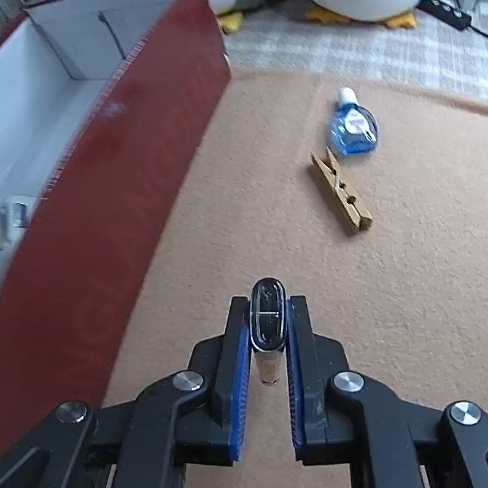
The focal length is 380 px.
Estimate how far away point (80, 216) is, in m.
0.162
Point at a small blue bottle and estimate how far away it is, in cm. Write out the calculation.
Position in the image: (352, 126)
Edge pixels: (331, 121), (375, 121)
Apparent size = 375 - 331 = 44 px
Real size ≈ 3.0 cm
Depth = focal length × real size / apparent size = 380 × 3.0 / 44 = 25.9 cm
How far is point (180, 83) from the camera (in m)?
0.226
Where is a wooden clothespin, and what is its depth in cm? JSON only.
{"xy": [352, 209], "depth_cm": 21.9}
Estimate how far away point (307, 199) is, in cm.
23.9
